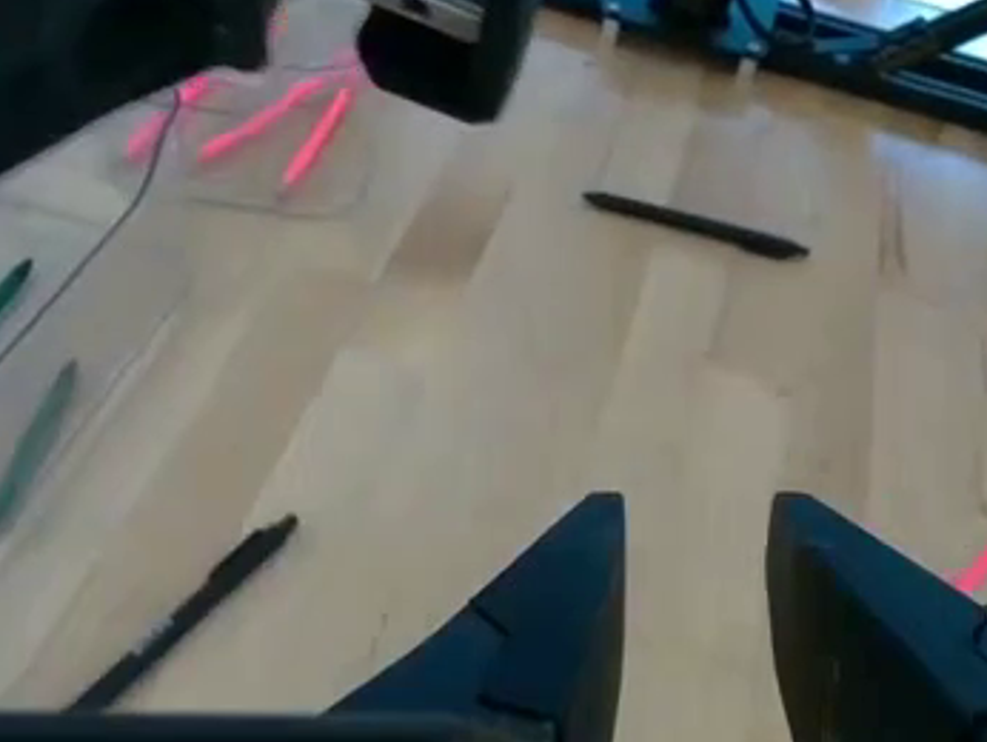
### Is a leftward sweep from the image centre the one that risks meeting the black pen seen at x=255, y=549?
yes

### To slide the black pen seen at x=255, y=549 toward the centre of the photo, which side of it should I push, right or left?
left

